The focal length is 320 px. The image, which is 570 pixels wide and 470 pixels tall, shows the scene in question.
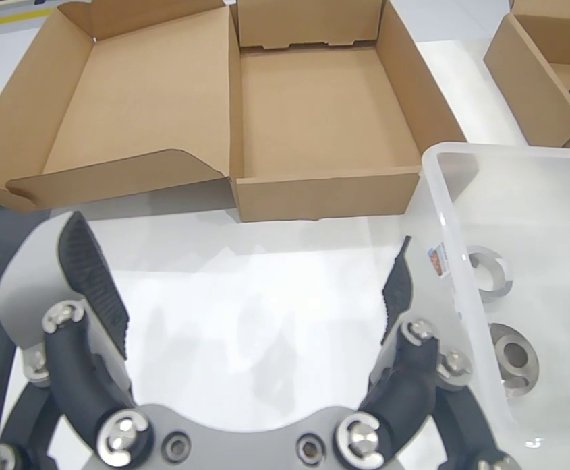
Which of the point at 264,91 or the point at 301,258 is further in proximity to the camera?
the point at 264,91

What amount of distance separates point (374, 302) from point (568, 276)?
7.50 inches

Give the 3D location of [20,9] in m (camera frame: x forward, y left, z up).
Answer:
(1.344, 1.331, 1.159)

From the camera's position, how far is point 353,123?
40.4 cm

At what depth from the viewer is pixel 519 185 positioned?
0.302 meters

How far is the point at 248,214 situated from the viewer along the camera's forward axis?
1.011 ft

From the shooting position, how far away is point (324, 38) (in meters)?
0.464

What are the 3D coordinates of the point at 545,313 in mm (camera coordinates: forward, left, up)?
(310, -227, -68)

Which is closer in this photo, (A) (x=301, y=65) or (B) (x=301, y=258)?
(B) (x=301, y=258)

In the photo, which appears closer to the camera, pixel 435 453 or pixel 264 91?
pixel 435 453

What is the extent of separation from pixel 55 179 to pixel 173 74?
0.198 m

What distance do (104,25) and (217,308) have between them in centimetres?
41.4

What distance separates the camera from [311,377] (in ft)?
0.861

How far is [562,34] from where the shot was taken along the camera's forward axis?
45.7cm

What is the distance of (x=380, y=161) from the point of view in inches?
14.86

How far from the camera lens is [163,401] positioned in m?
0.241

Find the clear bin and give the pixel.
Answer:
(442, 204)

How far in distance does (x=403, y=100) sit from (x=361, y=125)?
0.200ft
